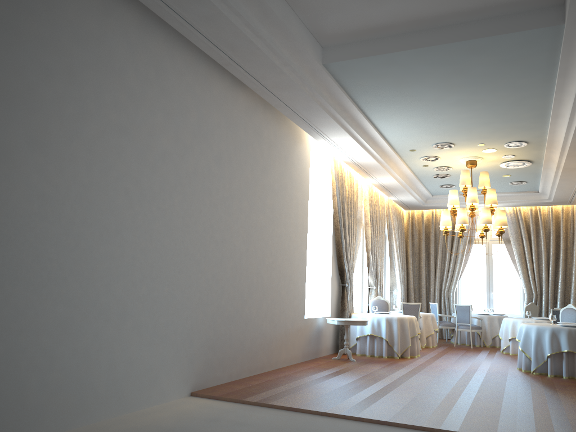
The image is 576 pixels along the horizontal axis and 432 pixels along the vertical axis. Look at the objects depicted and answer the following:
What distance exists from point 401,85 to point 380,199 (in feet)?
22.0

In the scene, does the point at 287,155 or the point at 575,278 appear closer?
the point at 287,155

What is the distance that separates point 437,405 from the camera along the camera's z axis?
5803 millimetres

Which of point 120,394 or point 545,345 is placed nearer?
point 120,394

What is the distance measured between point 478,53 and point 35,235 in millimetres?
5486

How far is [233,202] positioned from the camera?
6.98 metres

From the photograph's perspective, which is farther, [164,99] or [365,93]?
[365,93]

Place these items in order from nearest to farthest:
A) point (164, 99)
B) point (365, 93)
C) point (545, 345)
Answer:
1. point (164, 99)
2. point (365, 93)
3. point (545, 345)

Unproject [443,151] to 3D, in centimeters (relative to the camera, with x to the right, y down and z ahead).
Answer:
(329, -138, 1056)

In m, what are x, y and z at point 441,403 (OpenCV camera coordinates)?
(1.82, 2.22, 5.91)

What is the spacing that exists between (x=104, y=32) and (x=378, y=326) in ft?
25.0

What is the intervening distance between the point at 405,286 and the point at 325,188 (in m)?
6.42

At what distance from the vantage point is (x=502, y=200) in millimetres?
14541

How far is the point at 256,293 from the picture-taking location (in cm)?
750

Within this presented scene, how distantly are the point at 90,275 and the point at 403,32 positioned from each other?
186 inches

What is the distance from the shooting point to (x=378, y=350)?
33.4 feet

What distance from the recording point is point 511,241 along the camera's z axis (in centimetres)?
1499

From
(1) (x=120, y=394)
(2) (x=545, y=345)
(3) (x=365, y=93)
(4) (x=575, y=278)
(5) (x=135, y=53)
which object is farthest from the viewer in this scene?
(4) (x=575, y=278)

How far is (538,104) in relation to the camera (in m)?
7.87

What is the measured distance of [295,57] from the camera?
6463 mm

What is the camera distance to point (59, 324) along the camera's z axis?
429cm

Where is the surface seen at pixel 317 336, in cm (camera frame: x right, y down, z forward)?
(57, 234, 969)

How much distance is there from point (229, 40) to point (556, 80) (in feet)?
15.2
